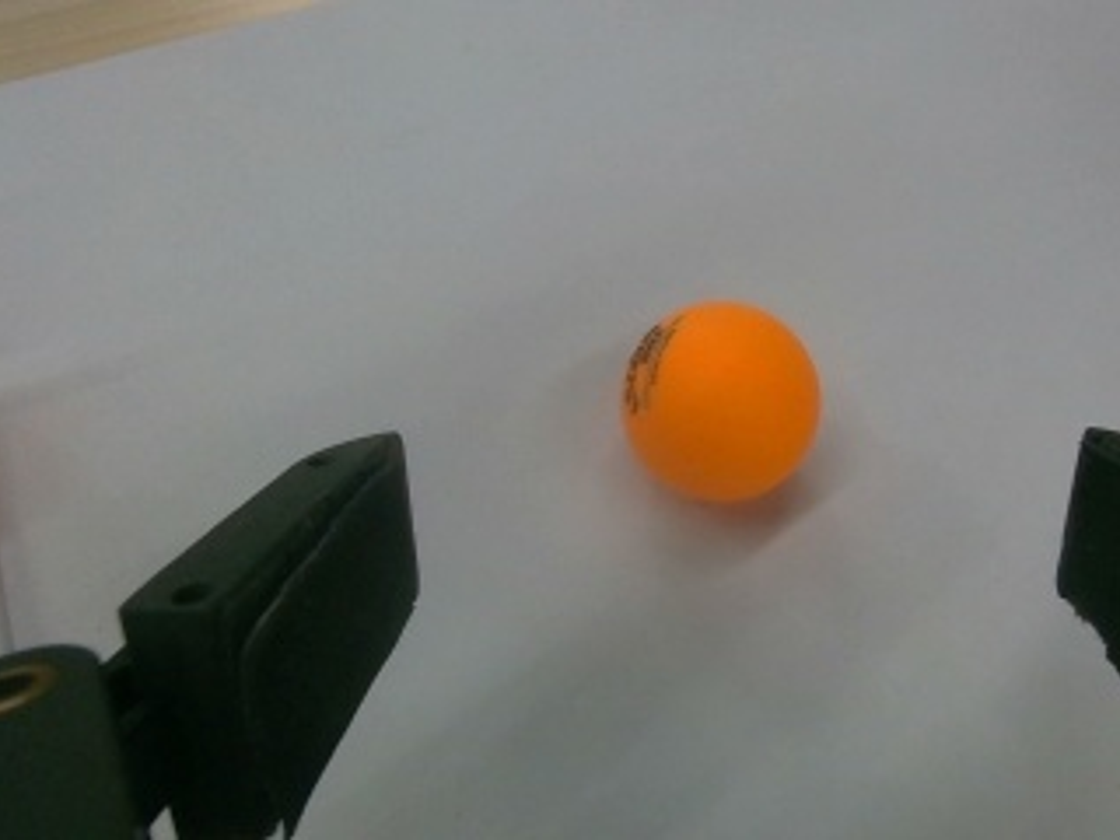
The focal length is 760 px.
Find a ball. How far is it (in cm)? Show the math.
Position in the image: (722, 404)
Endpoints: (722, 302), (722, 502)
Span in pixels = 502 − 302 = 200 px
Physical span ≈ 3.8 cm
Distance = focal length × physical span ÷ span in pixels = 760 × 3.8 ÷ 200 = 14.4 cm
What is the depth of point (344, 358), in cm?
18.0
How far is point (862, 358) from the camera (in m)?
0.189
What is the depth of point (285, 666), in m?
0.066
